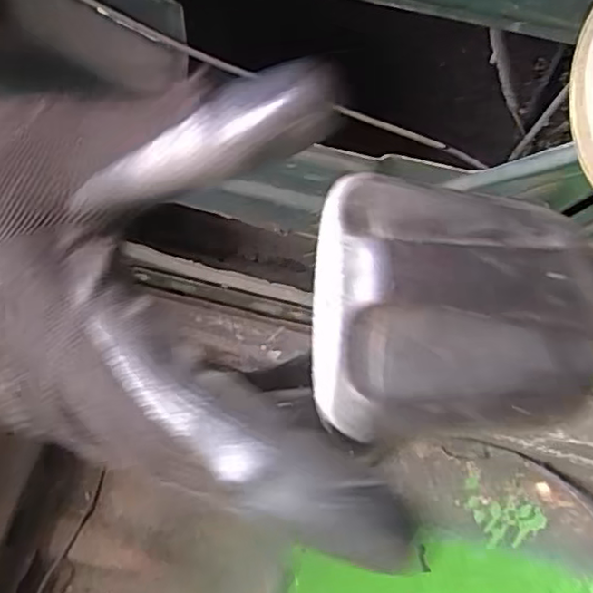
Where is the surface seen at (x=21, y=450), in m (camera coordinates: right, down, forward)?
(-0.256, 0.135, 0.595)

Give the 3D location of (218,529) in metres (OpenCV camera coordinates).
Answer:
(-0.083, 0.228, 0.685)

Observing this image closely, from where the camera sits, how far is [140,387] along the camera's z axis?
0.133 meters

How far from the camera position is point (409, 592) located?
28.65 inches

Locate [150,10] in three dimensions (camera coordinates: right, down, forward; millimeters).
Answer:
(-68, -134, 270)

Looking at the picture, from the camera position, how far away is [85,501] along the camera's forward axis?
2.137ft

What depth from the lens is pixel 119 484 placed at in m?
0.649

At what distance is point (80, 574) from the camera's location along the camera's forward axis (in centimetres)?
65.2

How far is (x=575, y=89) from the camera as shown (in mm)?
215

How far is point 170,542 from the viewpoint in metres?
0.645

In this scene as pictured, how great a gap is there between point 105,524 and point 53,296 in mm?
565

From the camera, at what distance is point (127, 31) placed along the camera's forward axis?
0.285 meters

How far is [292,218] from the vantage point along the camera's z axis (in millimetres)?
410

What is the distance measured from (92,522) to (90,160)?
22.40 inches
